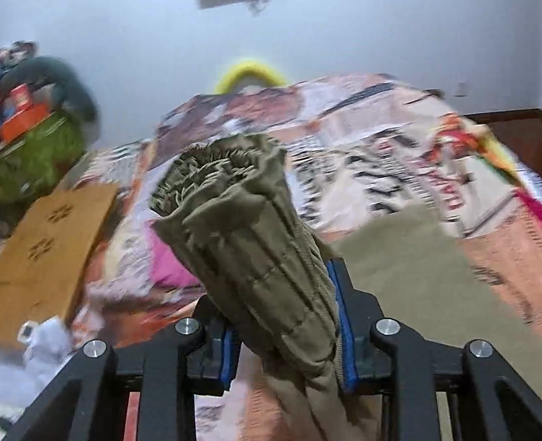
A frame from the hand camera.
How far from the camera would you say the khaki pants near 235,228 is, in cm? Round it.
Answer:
Its depth is about 8cm.
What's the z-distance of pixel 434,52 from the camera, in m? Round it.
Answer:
Maybe 1.40m.
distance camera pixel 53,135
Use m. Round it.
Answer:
The camera is 1.24m from pixel 53,135.
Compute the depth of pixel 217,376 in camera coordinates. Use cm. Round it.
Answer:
The camera is 7cm from pixel 217,376.
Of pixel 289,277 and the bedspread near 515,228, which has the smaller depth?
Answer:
Pixel 289,277 is closer.
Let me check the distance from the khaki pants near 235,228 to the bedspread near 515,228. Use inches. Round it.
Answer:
Around 19in.
